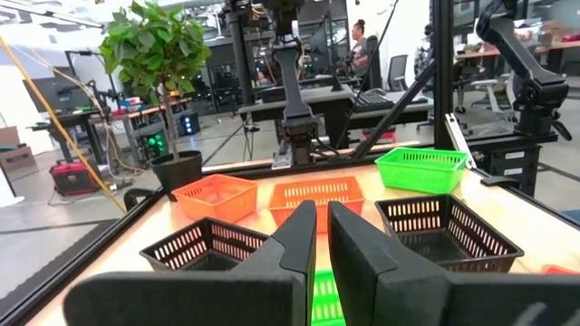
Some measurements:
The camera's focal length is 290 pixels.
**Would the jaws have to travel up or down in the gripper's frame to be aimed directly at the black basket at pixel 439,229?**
Down.

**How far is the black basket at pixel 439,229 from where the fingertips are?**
38.5 cm.

